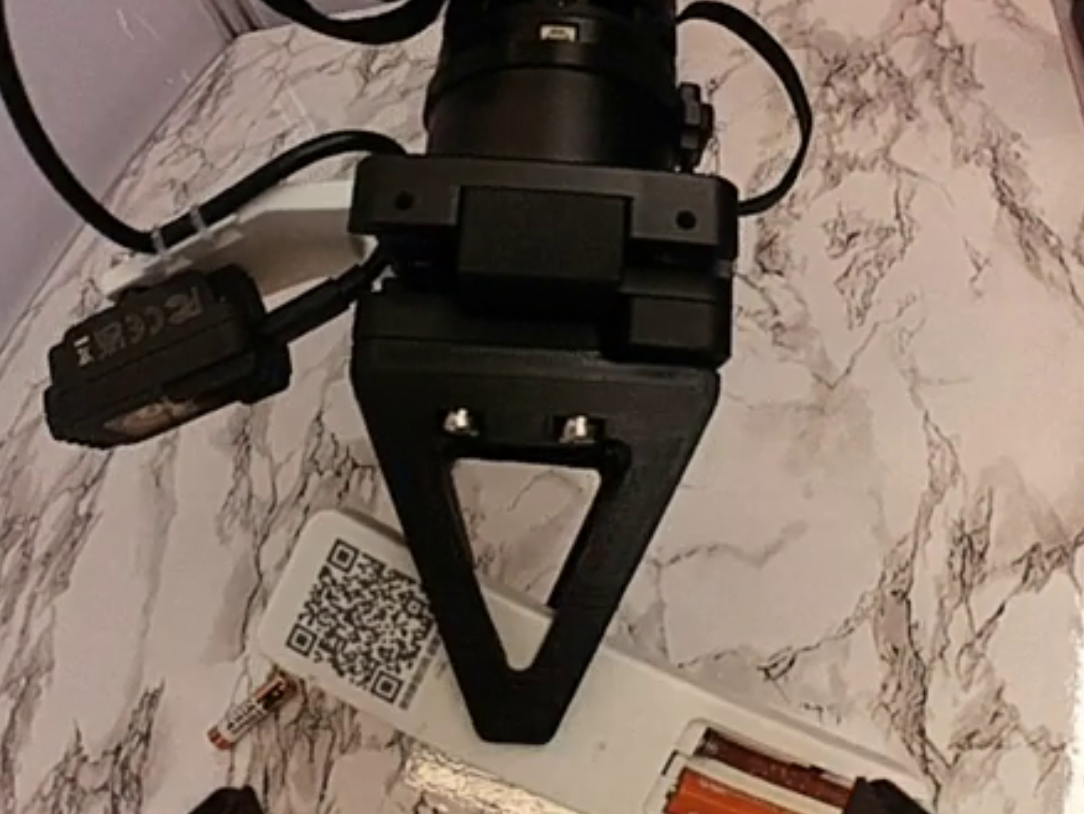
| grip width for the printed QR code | 1.1 inches |
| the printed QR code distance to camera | 6.3 inches |
